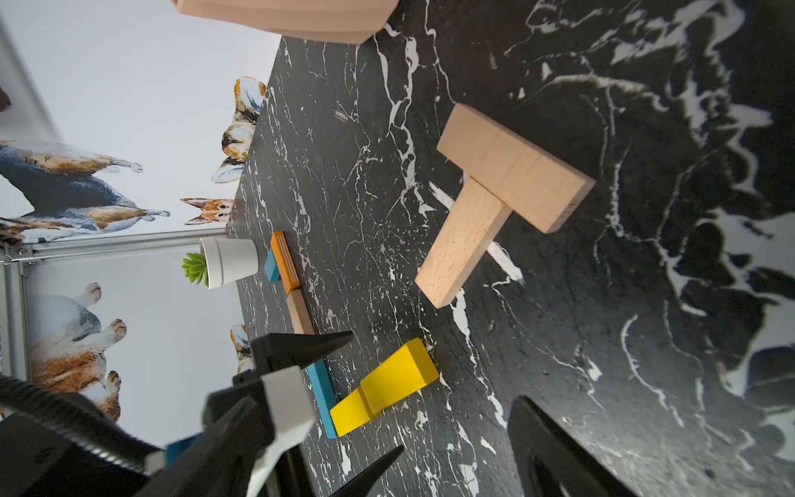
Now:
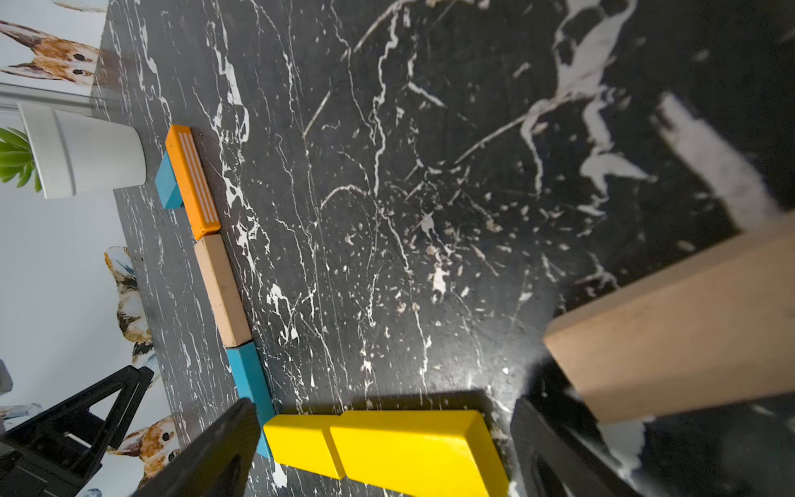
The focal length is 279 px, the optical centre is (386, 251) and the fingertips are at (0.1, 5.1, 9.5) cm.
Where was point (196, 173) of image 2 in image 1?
[286, 256]
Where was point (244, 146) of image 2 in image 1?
[309, 234]
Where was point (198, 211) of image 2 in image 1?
[287, 277]
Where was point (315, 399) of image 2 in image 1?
[356, 378]
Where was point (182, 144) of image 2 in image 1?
[279, 241]
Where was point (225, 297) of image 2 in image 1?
[303, 327]
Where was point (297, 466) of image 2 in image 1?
[350, 429]
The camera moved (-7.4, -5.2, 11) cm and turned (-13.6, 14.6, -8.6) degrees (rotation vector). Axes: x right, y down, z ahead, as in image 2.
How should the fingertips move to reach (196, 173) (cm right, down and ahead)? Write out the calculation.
Same point in image 1: (286, 256)
Lens distortion: small, but non-square pixels can throw off triangulation
Estimated depth ≈ 23.7 cm
Right of the camera ≈ -16.1 cm
Down from the camera ≈ -6.2 cm
Offset = (right, down, depth) − fingertips = (-16.1, -6.2, 23.7) − (0.1, 5.1, 9.5) = (-16.2, -11.3, 14.2) cm
Would closing now pinch that exact spot? no
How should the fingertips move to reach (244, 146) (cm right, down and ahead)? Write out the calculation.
Same point in image 1: (309, 234)
Lens distortion: small
Without the rotation = (309, 234) rotated by (13.6, -14.6, 8.6) degrees = (228, 139)
Shift in x = 228 − 244 = -16 px
Pixels from centre = 228 − 386 = -158 px
Depth = (focal length × move right − pixels from centre × move ahead) ÷ shift = (279 × (-7.4) − (-158) × 11) ÷ (-16) = (-2064.6 − (-1738)) ÷ (-16) = -326.6 ÷ (-16) = 20.4 cm
Right of the camera ≈ -10.3 cm
Down from the camera ≈ -7.1 cm
Offset = (right, down, depth) − fingertips = (-10.3, -7.1, 20.4) − (0.1, 5.1, 9.5) = (-10.4, -12.2, 10.9) cm
Would closing now pinch that exact spot? no
